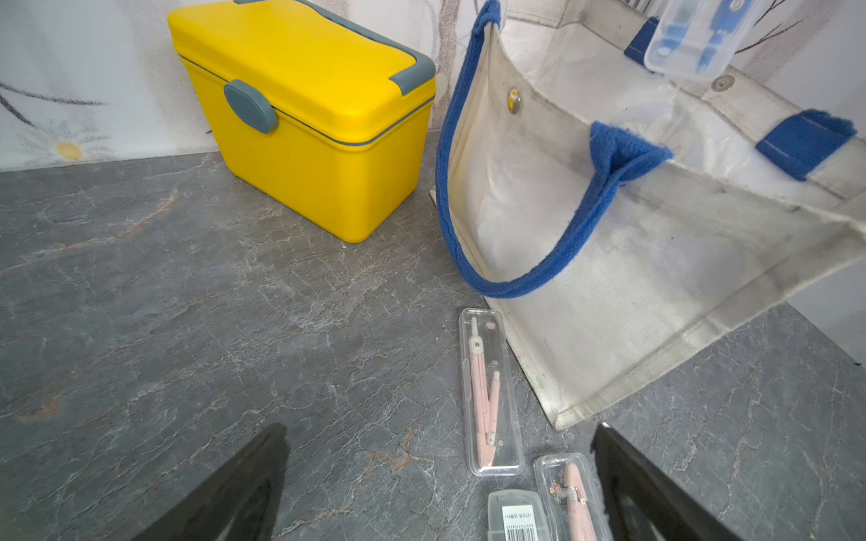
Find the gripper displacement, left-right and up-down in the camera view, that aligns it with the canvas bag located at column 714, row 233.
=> Correction is 5.0 inches to the right and 1.5 inches up.
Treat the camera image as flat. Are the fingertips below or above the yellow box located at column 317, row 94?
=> In the camera image, the fingertips are below the yellow box located at column 317, row 94.
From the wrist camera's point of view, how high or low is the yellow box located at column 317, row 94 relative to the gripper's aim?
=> Estimate: 3.7 inches up.
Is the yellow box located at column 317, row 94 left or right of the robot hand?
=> From what I can see, left.
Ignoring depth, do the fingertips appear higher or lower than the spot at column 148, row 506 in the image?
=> In the image, the fingertips appear higher than the spot at column 148, row 506.
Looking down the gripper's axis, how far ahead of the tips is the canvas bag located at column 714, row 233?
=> Around 2.7 inches to go.
